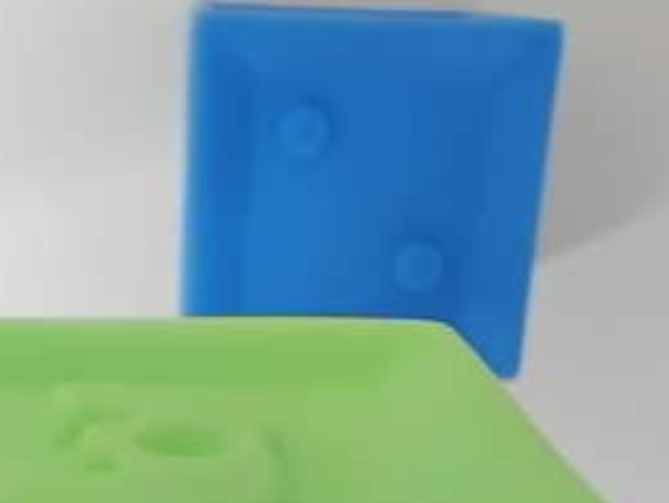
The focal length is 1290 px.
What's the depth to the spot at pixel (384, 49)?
Looks like 7.7 in.
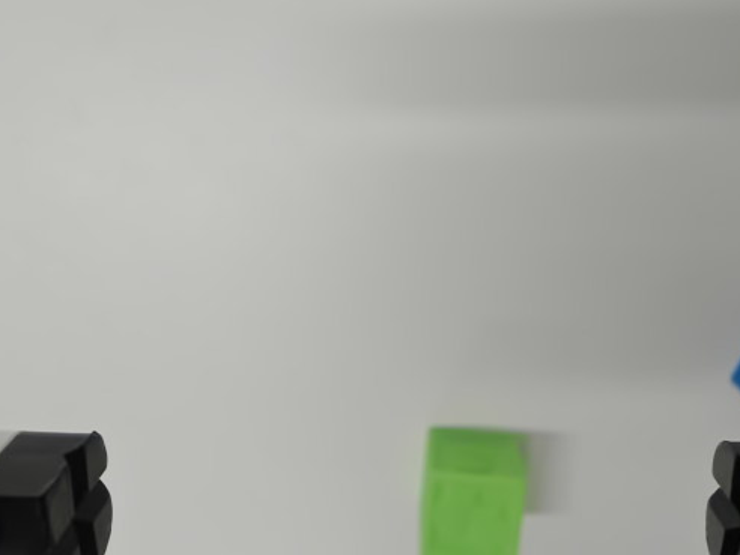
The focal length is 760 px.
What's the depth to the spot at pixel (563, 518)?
Looks like 18.7 in.
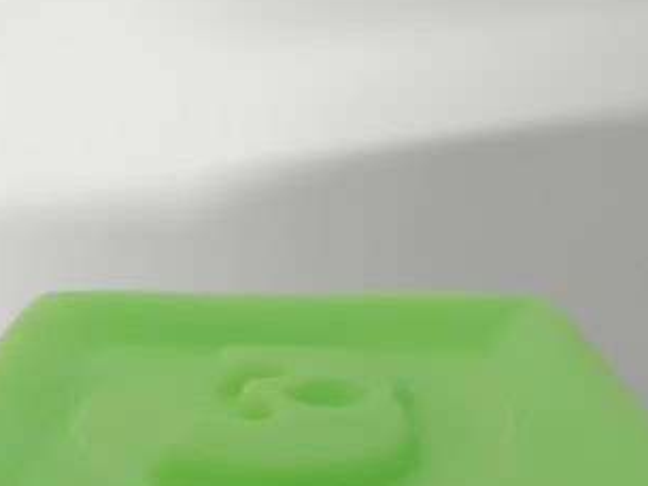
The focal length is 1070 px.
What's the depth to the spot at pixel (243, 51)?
Looks like 7.1 in.
